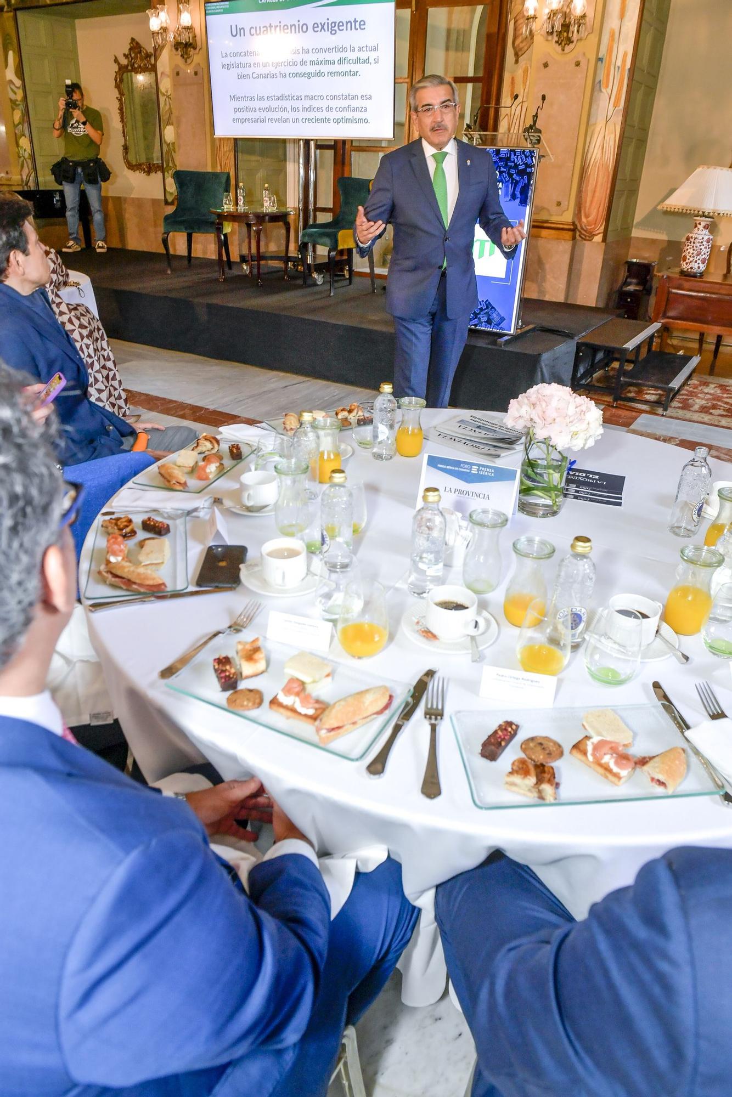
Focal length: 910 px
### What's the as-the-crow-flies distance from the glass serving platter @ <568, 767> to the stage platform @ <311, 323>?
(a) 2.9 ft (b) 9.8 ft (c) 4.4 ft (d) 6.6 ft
(b)

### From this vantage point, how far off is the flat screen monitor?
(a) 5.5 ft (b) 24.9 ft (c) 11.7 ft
(c)

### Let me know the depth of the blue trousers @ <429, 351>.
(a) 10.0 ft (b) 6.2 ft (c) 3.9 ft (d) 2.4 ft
(a)

